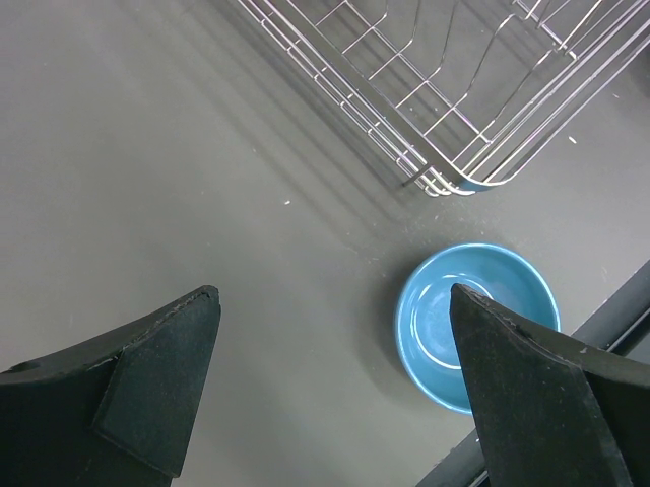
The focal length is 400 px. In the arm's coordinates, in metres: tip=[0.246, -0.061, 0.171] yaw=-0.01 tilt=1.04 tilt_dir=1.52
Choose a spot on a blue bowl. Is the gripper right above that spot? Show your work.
Blue bowl: at (489, 268)
Spot straight below the gripper: (322, 303)
Error right in the picture ≈ 0.124 m
Error up in the picture ≈ 0.025 m
Picture right, in the arm's axes = (cos(yaw), sin(yaw)) = (cos(-0.01), sin(-0.01)) = (1.000, -0.010)
Picture up, in the arm's axes = (-sin(yaw), cos(yaw)) = (0.010, 1.000)
Move = error right × picture right + error up × picture up = 0.124 × (1.000, -0.010) + 0.025 × (0.010, 1.000) = (0.124, 0.024) m
New position = tip + move = (0.246, -0.061) + (0.124, 0.024) = (0.370, -0.037) m
Distance to move = √(0.124² + 0.024²) = 0.126 m
Lined up (within 0.02 m)? 0.126 ≥ 0.02, so no
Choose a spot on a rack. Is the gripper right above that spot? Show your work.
Rack: at (461, 86)
Spot straight below the gripper: (322, 303)
Error right in the picture ≈ 0.118 m
Error up in the picture ≈ 0.181 m
Picture right, in the arm's axes = (cos(yaw), sin(yaw)) = (cos(-0.01), sin(-0.01)) = (1.000, -0.010)
Picture up, in the arm's axes = (-sin(yaw), cos(yaw)) = (0.010, 1.000)
Move = error right × picture right + error up × picture up = 0.118 × (1.000, -0.010) + 0.181 × (0.010, 1.000) = (0.120, 0.180) m
New position = tip + move = (0.246, -0.061) + (0.120, 0.180) = (0.366, 0.119) m
Distance to move = √(0.120² + 0.180²) = 0.216 m
Lined up (within 0.02 m)? 0.216 ≥ 0.02, so no
